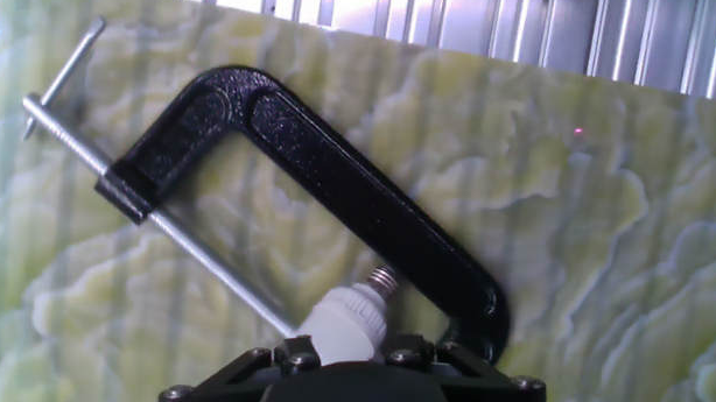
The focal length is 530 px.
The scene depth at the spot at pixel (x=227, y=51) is 368 mm.
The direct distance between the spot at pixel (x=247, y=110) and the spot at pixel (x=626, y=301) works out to 327 mm.
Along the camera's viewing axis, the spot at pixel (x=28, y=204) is 364 mm out.
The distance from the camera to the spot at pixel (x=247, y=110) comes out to 359 mm.
